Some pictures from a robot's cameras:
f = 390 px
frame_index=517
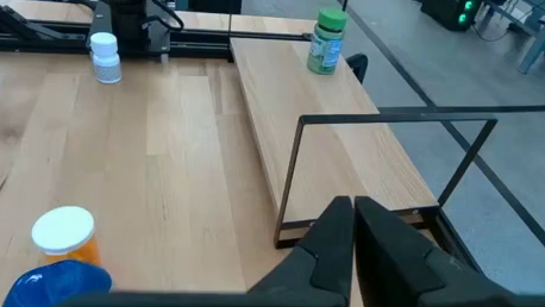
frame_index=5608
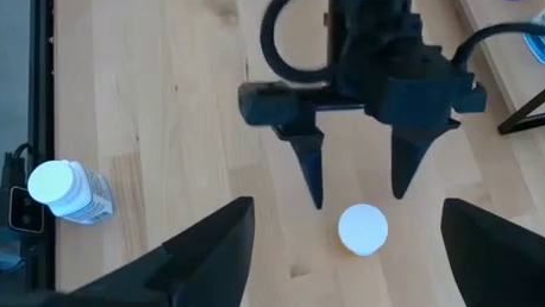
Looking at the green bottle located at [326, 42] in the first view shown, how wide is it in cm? Roughly 4.8 cm
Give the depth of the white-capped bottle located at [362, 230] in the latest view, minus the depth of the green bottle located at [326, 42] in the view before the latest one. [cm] -25.7 cm
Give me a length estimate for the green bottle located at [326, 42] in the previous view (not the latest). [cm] Roughly 10.6 cm
